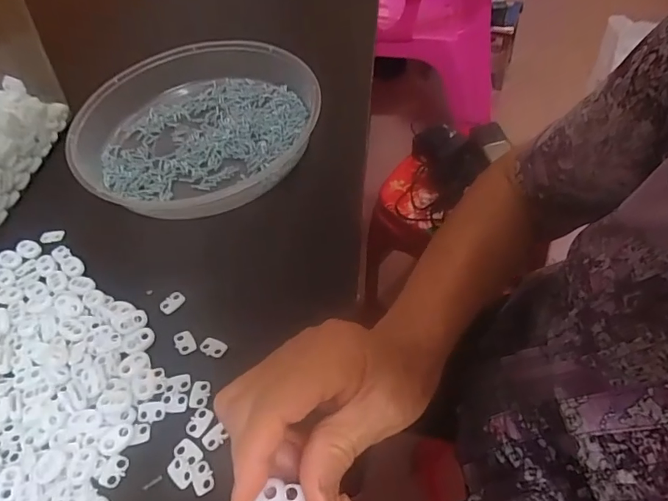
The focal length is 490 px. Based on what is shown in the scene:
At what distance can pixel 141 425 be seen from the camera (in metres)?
0.322

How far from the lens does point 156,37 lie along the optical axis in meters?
0.877

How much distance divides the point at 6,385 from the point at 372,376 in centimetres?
27.6

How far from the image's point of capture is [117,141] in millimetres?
512

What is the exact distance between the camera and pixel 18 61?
0.592 metres

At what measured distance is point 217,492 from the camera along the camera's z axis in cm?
29.2

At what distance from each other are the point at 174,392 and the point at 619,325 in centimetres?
28.1

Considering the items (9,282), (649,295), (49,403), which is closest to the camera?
(649,295)

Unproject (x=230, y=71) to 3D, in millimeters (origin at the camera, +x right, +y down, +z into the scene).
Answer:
(-115, -200, 555)

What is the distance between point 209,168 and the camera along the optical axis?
1.542ft

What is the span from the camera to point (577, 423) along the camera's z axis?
27.8cm

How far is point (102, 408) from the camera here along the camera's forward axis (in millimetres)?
326

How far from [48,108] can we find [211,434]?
0.387 meters

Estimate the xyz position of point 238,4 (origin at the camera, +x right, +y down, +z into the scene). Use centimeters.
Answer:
(-15.3, -39.7, 80.4)

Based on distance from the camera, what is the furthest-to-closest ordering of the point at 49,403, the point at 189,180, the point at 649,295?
1. the point at 189,180
2. the point at 49,403
3. the point at 649,295

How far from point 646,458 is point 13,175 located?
535mm

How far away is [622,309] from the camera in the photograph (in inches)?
10.32

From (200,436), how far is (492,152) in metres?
0.697

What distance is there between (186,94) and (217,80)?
3.7 centimetres

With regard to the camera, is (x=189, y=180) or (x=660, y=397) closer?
(x=660, y=397)

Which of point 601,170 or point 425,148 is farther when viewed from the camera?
point 425,148

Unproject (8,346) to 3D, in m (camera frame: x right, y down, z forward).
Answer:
(-0.239, 0.071, 0.369)

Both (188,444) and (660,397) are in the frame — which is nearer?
(660,397)
